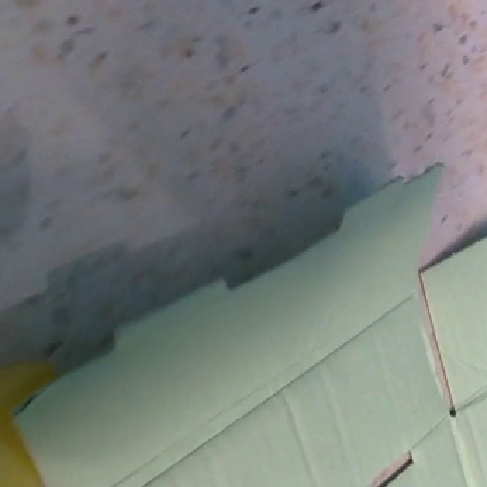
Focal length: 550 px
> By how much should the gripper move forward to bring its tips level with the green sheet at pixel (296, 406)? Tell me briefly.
About 22 mm along the axis.
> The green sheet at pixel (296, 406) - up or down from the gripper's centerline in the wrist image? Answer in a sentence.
It has to go down to point at the green sheet at pixel (296, 406).
